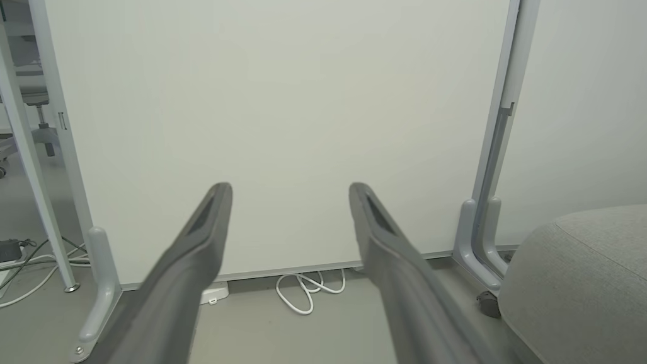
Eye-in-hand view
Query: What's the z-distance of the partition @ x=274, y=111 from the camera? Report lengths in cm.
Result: That's 66.0cm.
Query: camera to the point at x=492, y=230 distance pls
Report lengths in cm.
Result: About 91.0cm from the camera.
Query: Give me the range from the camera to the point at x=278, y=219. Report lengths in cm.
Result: It's about 76.0cm away.
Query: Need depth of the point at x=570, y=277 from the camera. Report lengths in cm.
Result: About 50.8cm.
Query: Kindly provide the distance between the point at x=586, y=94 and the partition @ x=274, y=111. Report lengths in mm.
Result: ~813mm
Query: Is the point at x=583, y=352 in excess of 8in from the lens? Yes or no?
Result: Yes
